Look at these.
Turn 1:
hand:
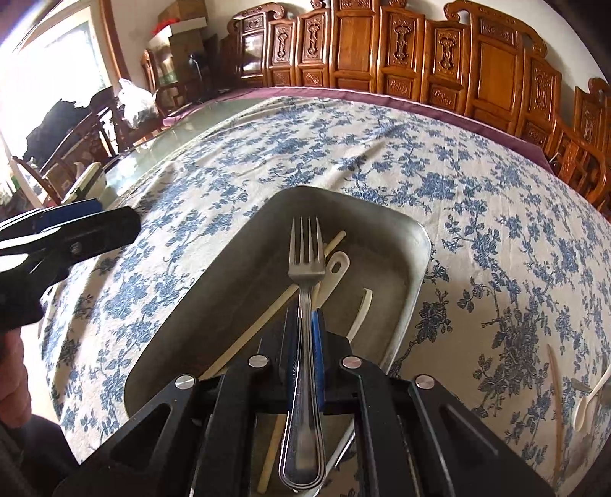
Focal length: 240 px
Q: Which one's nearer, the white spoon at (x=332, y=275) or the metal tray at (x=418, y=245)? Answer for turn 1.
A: the metal tray
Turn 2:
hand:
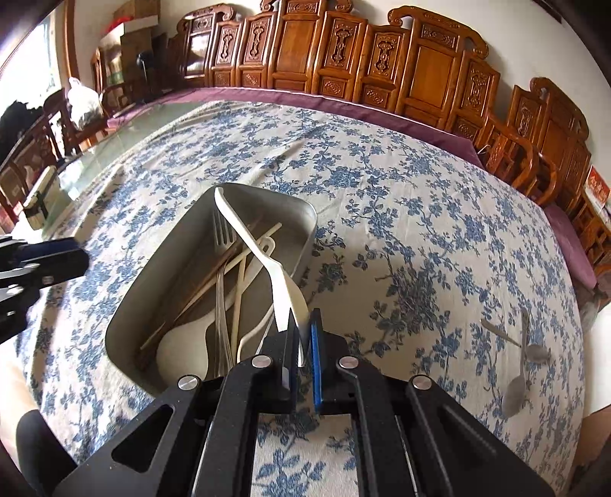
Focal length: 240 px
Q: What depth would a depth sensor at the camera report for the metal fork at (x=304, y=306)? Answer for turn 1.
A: about 0.130 metres
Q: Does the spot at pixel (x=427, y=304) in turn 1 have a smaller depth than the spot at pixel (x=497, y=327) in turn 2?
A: yes
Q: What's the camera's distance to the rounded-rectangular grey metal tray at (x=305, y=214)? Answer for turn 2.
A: about 0.225 metres
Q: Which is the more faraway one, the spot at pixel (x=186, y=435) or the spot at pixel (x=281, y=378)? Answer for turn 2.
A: the spot at pixel (x=281, y=378)
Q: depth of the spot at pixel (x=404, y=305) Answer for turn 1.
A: about 0.164 metres
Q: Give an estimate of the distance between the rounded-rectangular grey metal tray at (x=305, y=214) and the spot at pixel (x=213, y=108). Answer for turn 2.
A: about 0.533 metres
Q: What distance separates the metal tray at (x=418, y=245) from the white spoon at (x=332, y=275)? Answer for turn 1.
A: about 0.066 metres
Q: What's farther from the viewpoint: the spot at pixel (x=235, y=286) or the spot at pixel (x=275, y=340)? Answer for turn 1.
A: the spot at pixel (x=235, y=286)
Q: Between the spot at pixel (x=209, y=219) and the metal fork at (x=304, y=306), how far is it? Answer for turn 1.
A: about 0.181 metres
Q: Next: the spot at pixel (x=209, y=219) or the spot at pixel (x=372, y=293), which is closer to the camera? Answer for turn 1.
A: the spot at pixel (x=372, y=293)
